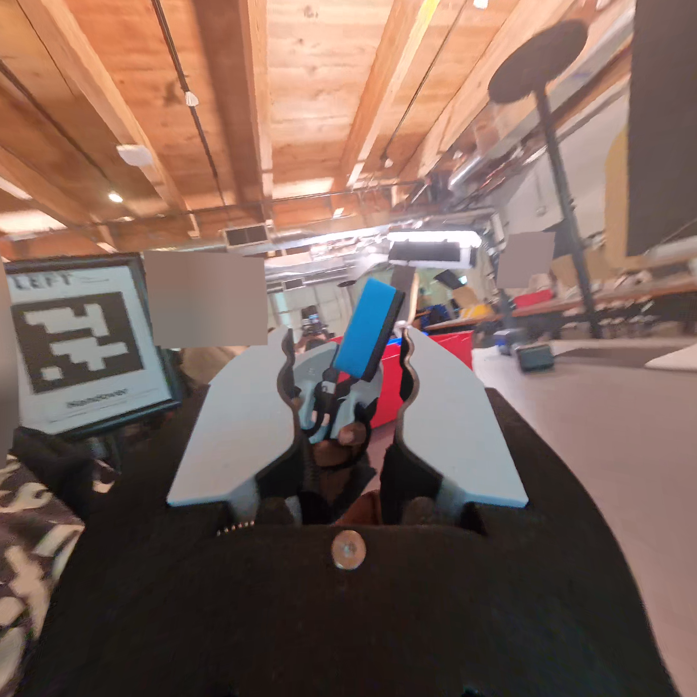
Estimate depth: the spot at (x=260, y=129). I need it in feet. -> 9.6 ft
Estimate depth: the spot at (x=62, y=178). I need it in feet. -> 11.2 ft
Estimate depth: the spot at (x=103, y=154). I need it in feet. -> 10.5 ft
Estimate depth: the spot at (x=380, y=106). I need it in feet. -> 9.9 ft
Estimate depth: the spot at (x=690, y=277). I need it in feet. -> 4.8 ft
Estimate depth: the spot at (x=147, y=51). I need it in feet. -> 7.6 ft
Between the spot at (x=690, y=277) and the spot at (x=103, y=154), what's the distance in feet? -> 16.5 ft
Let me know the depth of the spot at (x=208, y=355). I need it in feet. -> 3.3 ft
